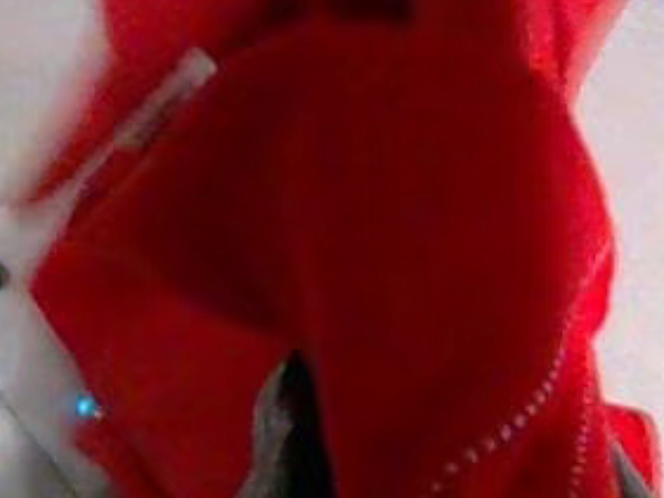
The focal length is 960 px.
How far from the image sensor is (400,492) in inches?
2.34

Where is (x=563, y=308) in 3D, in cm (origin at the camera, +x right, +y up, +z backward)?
(1.5, -0.4, -6.0)

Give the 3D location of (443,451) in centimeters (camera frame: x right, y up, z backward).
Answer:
(0.7, -1.3, -5.9)

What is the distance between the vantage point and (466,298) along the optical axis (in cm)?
6.1

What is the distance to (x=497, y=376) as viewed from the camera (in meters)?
0.06

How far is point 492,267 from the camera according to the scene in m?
0.06

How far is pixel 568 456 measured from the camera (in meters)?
0.06

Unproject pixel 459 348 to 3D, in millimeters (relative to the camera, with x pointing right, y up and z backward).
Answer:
(8, -6, -60)

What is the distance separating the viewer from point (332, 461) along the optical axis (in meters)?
0.07

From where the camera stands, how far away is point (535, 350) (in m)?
0.06

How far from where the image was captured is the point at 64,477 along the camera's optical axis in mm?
635

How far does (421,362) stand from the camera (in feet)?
0.20
